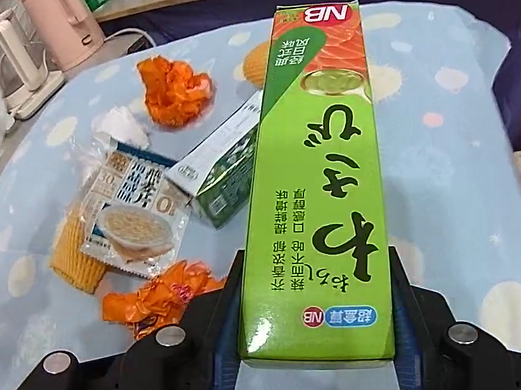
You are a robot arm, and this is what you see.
Relative to the photo, should the crumpled orange wrapper be pushed down or up so it arrives at the pink kettle?
=> Up.
Which direction, right or left, would a robot push the pink kettle to get it to the long green carton located at (318, 184)?
=> Right.
Is the long green carton located at (318, 184) too wide for the robot's fingers, which open to 8 cm? Write 1 for yes and 0 for no.
=> 0
Look at the long green carton located at (318, 184). Is the pink kettle closer to the camera than that, or farther?
=> Farther.
To put the long green carton located at (318, 184) at the crumpled orange wrapper, which way in the frame must it move? Answer with up or down.
=> Down.
